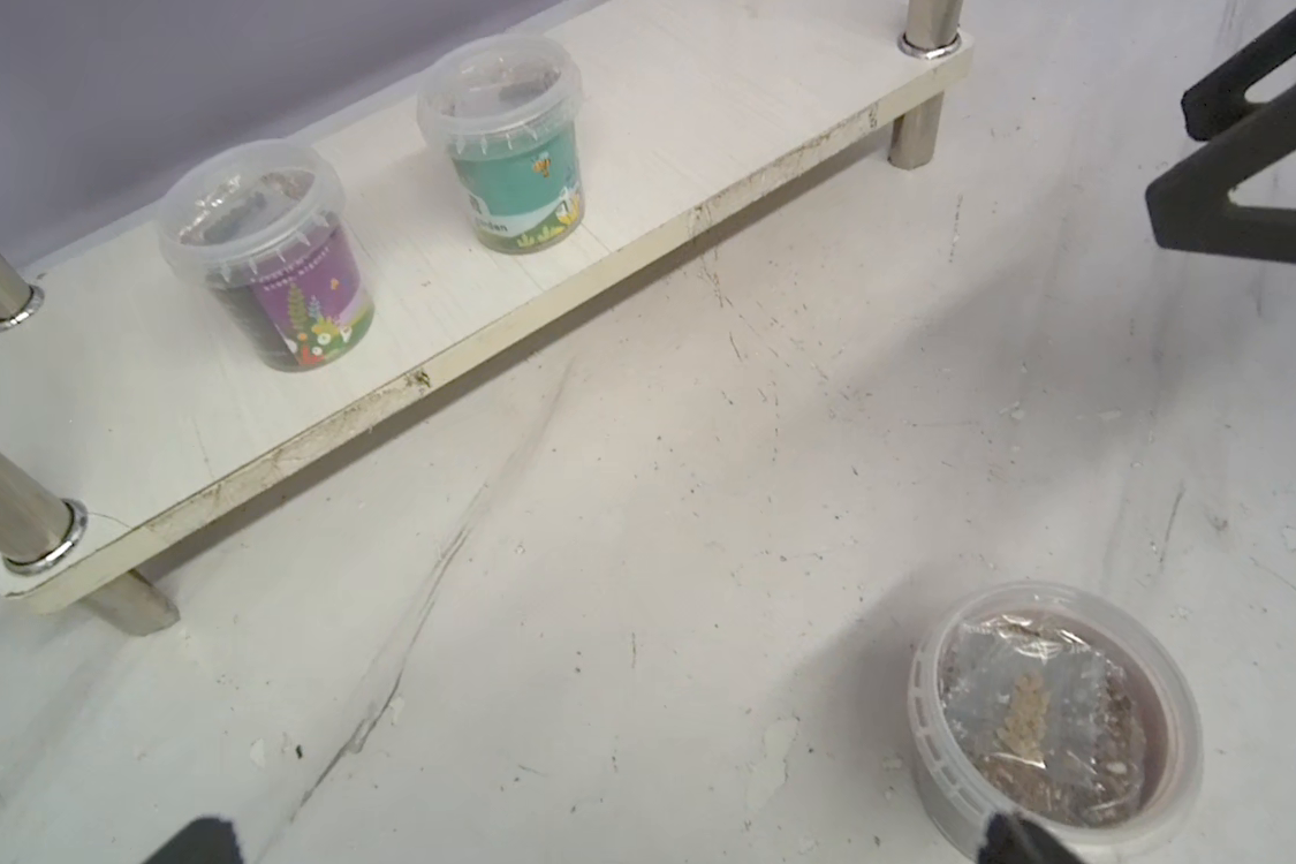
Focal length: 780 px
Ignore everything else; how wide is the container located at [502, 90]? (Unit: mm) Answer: Approximately 57mm.
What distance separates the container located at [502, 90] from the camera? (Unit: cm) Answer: Around 32.6cm.
